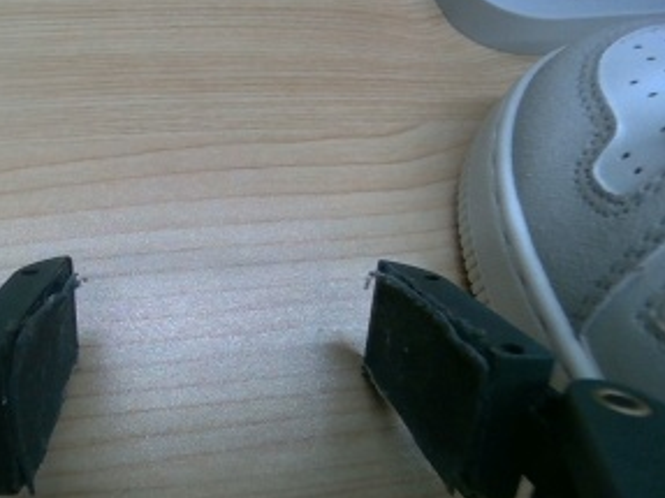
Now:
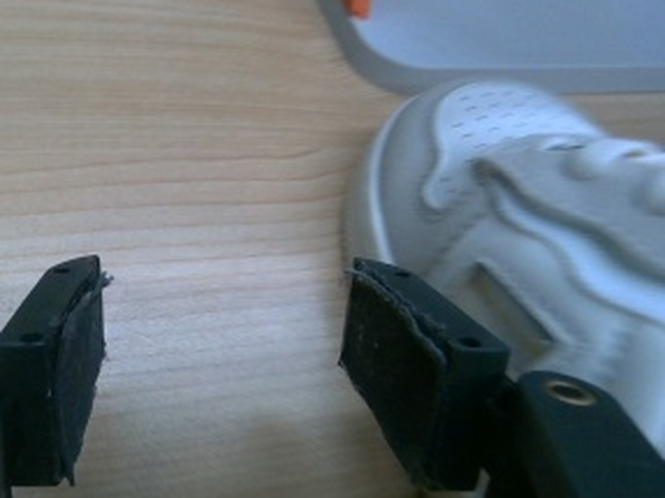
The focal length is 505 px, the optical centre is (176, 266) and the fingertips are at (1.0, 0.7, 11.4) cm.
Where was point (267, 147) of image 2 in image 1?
[355, 124]
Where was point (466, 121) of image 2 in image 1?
[648, 76]
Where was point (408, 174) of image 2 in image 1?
[564, 150]
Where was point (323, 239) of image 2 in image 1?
[430, 236]
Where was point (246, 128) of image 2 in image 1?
[328, 103]
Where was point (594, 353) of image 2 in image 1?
out of view
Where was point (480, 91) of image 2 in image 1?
[660, 37]
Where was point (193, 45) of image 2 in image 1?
[261, 9]
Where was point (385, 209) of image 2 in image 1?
[525, 197]
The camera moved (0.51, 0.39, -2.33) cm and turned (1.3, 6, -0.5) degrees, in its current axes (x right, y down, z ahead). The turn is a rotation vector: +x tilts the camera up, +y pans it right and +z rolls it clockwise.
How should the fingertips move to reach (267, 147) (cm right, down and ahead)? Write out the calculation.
Same point in image 1: (355, 124)
Lens distortion: small
With the camera's turn undone = (355, 124) rotated by (-1.3, -6, 0.5) degrees = (298, 142)
Shift in x = 298 - 267 = 31 px
Pixels from centre = 298 - 176 = 122 px
Depth = (focal length · move right - pixels from centre · move ahead) / shift = (505 · 0.51 - 122 · (-2.33)) / 31 = (257.55 - (-284.26)) / 31 = 541.81 / 31 = 17.5 cm
Right of the camera = (x - centre x) · depth / focal length = (267 - 176) · 17.5 / 505 = 3.2 cm
Down from the camera = (y - centre y) · depth / focal length = (147 - 266) · 17.5 / 505 = -4.1 cm
From the fingertips = (right, down, depth) - fingertips = (3.2, -4.1, 17.5) - (1.0, 0.7, 11.4) = (2.2, -4.8, 6.1) cm
Between the fingers? no
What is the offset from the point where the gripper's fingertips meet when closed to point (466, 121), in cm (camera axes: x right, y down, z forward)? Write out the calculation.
Same point in image 1: (648, 76)
Lens distortion: small
With the camera's turn undone = (648, 76) rotated by (-1.3, -6, 0.5) degrees = (556, 108)
Shift in x = 556 - 466 = 90 px
Pixels from centre = 556 - 176 = 380 px
Depth = (focal length · move right - pixels from centre · move ahead) / shift = (505 · 0.51 - 380 · (-2.33)) / 90 = (257.55 - (-885.4)) / 90 = 1142.95 / 90 = 12.7 cm
Right of the camera = (x - centre x) · depth / focal length = (466 - 176) · 12.7 / 505 = 7.3 cm
Down from the camera = (y - centre y) · depth / focal length = (121 - 266) · 12.7 / 505 = -3.6 cm
From the fingertips = (right, down, depth) - fingertips = (7.3, -3.6, 12.7) - (1.0, 0.7, 11.4) = (6.3, -4.3, 1.3) cm
Between the fingers? no
